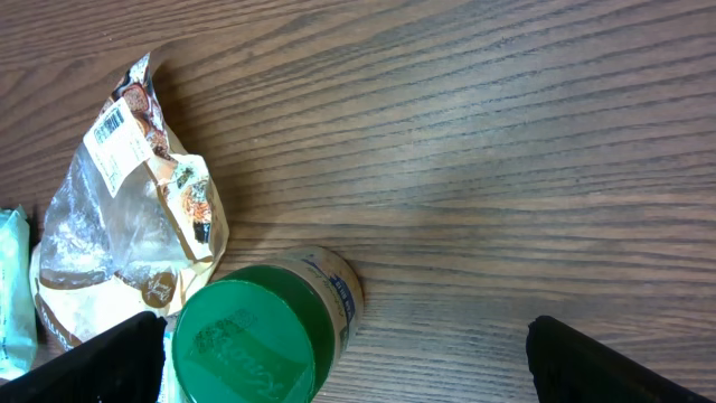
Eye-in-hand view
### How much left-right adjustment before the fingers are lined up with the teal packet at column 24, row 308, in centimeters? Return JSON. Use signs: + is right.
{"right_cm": -24.7}

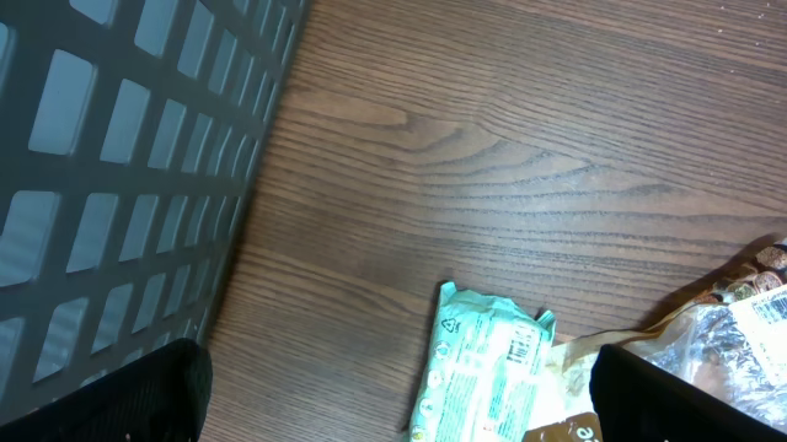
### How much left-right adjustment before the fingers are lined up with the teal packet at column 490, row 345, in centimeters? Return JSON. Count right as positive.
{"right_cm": 6.2}

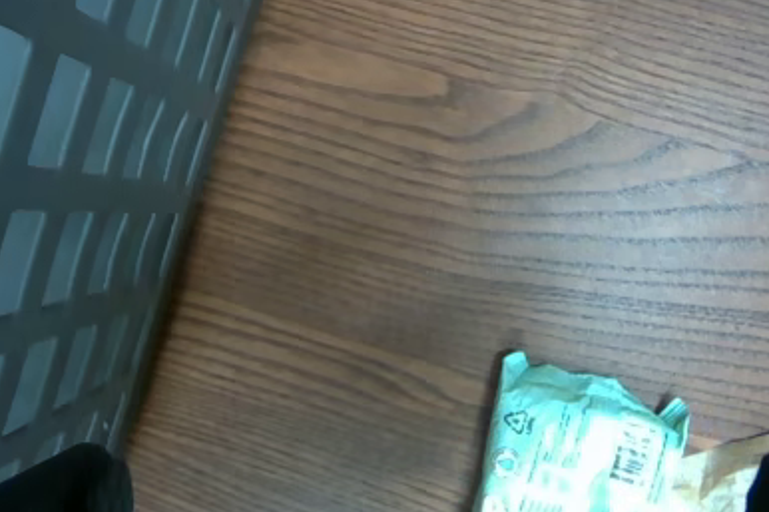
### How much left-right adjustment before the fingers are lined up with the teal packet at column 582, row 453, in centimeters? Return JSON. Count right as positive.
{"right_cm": 6.2}

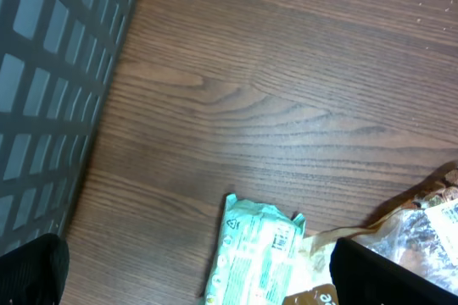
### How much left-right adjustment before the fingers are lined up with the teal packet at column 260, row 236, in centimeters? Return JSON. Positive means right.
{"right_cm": 6.2}

